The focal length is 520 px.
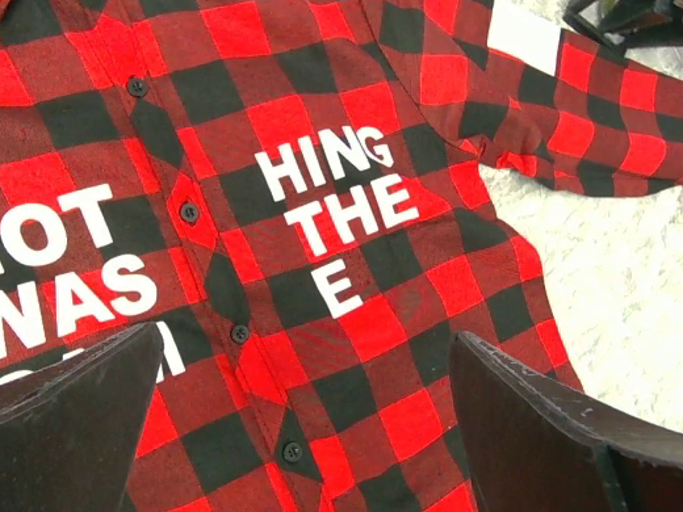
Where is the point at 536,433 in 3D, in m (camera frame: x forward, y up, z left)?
(0.087, -0.030, -0.033)

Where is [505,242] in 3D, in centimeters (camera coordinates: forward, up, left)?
(40.1, 1.0, -12.6)

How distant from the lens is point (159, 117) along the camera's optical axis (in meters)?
0.331

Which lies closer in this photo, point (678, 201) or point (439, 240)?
point (439, 240)

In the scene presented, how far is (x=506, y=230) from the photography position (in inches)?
16.06

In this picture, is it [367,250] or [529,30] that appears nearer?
[367,250]

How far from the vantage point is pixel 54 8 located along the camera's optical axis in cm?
32.0

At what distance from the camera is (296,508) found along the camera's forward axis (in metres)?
0.317

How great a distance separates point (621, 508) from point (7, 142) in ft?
1.134

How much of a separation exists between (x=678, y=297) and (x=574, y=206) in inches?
5.58

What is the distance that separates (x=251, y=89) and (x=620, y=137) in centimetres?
32.4

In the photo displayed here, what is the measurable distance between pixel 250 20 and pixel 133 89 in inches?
3.78

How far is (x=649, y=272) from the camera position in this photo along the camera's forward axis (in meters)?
0.478

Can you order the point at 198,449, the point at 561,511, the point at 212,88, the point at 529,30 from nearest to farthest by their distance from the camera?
the point at 561,511 < the point at 198,449 < the point at 212,88 < the point at 529,30

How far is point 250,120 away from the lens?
0.351 m

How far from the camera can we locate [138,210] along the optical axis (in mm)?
319

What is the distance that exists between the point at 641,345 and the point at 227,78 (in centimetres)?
41.4

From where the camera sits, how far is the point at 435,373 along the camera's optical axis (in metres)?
0.373

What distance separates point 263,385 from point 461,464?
16.3cm

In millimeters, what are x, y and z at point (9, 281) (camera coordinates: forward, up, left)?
(283, -14, 189)

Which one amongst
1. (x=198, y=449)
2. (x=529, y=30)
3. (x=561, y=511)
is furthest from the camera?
(x=529, y=30)

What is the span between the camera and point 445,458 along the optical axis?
370 millimetres
